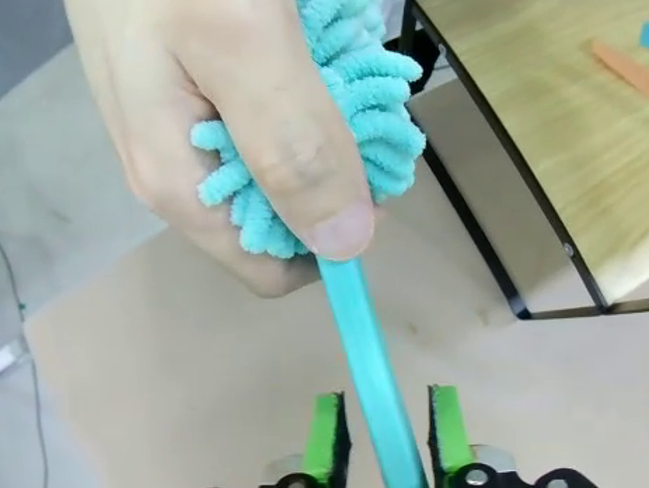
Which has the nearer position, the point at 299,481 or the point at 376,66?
the point at 299,481

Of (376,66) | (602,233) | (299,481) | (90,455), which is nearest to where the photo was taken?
(299,481)

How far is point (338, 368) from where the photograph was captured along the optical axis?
15.41 inches

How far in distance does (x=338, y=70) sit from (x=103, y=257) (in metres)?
1.432

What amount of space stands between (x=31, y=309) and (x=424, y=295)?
1.417 meters

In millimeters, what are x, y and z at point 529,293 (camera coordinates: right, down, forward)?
(165, 39, 387)

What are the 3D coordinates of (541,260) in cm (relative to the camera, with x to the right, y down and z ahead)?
(17.8, 1.2, 39.1)

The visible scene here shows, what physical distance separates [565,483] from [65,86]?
1797 millimetres

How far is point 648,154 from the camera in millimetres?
237

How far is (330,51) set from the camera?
0.128 metres

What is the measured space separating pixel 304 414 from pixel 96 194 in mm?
1279

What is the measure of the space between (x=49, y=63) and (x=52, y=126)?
26.1cm

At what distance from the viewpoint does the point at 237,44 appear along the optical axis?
0.100 metres

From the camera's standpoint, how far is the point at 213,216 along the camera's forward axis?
0.410 feet

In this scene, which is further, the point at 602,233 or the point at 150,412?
the point at 150,412

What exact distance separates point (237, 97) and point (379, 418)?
81mm

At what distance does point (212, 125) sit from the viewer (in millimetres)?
117

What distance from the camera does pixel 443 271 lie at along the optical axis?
0.397m

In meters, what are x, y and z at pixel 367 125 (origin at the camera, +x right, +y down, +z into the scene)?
(0.011, -0.030, 0.127)

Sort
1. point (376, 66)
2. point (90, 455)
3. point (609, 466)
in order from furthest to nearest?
point (90, 455), point (609, 466), point (376, 66)

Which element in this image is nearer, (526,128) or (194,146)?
(194,146)

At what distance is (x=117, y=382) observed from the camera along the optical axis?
0.405 m

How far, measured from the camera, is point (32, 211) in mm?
1450
